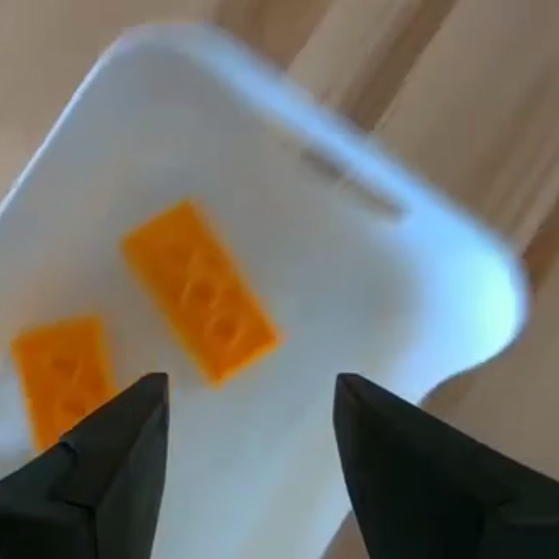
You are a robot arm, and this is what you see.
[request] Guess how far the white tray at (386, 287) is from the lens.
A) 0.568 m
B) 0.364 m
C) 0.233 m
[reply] C)
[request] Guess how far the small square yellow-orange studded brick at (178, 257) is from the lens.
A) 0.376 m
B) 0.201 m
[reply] B)
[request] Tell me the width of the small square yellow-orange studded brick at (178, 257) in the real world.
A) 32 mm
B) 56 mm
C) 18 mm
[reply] A)
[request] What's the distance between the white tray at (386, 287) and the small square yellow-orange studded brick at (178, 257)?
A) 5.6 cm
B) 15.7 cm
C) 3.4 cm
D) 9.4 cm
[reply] D)
